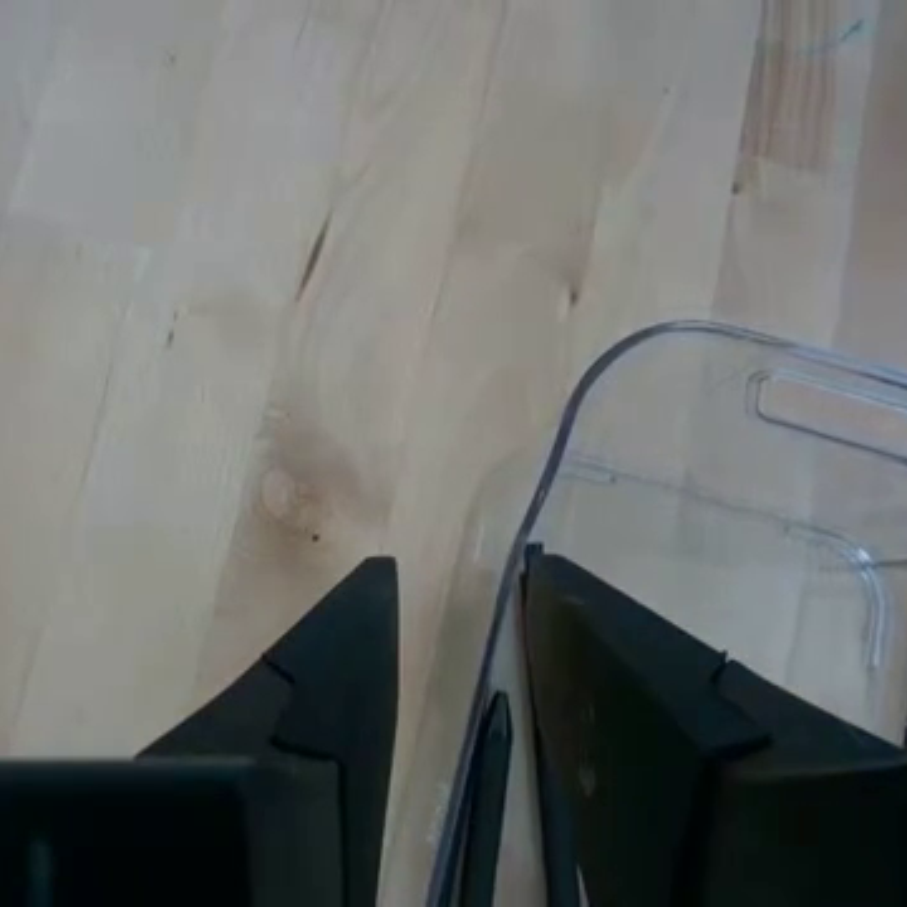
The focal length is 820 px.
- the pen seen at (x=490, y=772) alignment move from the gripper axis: right 2.3 cm, down 12.0 cm
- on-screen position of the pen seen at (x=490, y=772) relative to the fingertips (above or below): below
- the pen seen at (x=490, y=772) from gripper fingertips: 16.2 cm
